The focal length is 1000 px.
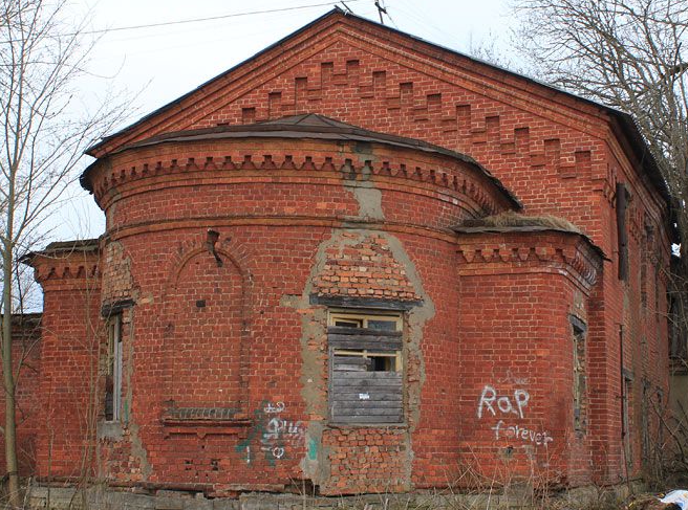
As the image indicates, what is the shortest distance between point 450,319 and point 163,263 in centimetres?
386

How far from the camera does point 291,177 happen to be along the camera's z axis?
12601mm

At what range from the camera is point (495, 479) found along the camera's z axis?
12903 mm

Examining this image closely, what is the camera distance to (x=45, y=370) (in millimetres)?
14983

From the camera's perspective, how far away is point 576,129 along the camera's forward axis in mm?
15744

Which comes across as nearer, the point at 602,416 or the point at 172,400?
the point at 172,400

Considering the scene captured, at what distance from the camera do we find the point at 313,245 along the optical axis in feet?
41.0

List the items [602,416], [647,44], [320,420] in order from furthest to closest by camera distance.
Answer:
1. [647,44]
2. [602,416]
3. [320,420]

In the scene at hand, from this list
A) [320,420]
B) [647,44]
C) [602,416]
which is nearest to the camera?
[320,420]

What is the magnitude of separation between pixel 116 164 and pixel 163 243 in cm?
138

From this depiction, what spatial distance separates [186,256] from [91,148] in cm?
576

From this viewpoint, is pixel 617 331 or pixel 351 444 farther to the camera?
pixel 617 331

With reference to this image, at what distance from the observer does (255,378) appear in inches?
471

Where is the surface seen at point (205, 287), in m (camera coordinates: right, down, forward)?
(-1.72, 0.40, 12.36)

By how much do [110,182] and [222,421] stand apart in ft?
12.4

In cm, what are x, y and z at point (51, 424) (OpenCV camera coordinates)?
(-434, 252, 1483)

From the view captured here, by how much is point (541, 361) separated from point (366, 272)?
271 cm

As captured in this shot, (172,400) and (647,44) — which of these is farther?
(647,44)

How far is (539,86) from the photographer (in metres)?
15.7

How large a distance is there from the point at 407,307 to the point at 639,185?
813 centimetres

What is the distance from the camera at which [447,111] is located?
16331 millimetres

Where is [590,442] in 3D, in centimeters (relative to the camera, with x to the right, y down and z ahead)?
(380, 289, 1541)

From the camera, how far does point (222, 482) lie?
11817 mm
